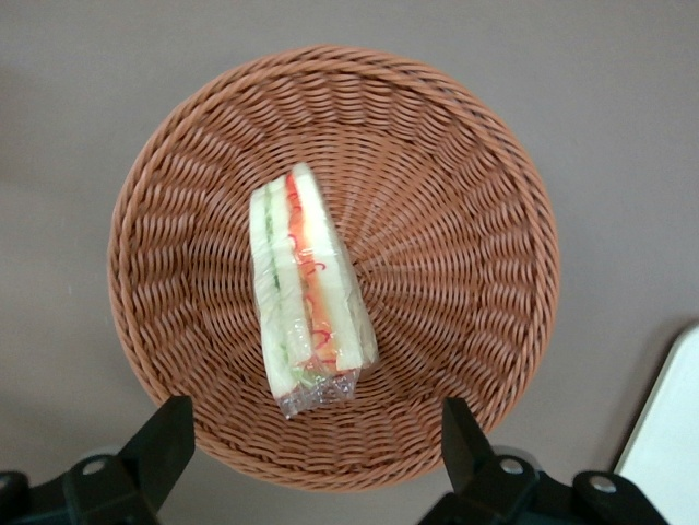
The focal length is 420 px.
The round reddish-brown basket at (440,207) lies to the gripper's right.
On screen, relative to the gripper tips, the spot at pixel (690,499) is lower.
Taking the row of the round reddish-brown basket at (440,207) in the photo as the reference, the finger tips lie below it.
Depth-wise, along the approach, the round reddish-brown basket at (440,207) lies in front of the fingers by 0.15 meters.
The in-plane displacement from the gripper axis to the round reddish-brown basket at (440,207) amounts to 0.08 meters to the right and 0.07 meters up.
